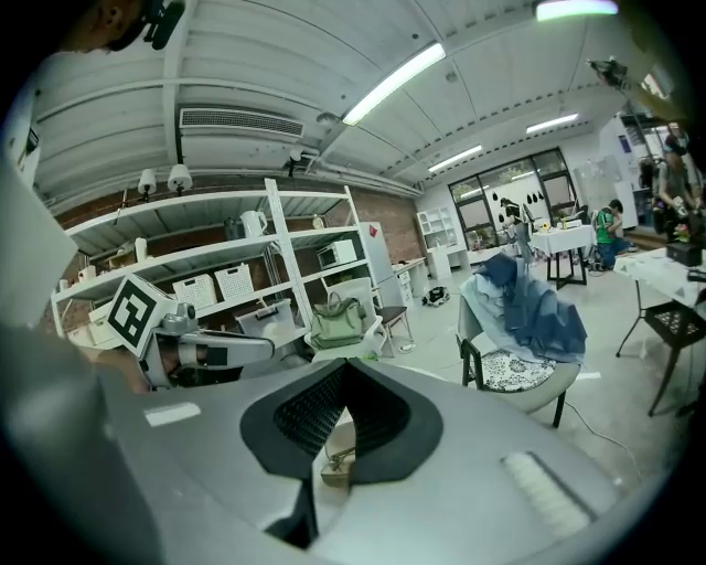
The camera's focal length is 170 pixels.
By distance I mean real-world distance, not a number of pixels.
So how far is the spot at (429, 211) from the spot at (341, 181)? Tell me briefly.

It comes to 2.85 metres.

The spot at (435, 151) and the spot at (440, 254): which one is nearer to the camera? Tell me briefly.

The spot at (435, 151), it seems.

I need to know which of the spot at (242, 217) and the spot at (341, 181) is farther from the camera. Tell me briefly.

The spot at (341, 181), it's more distant.

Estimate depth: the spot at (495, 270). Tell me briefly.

The spot at (495, 270) sits about 0.60 metres away.

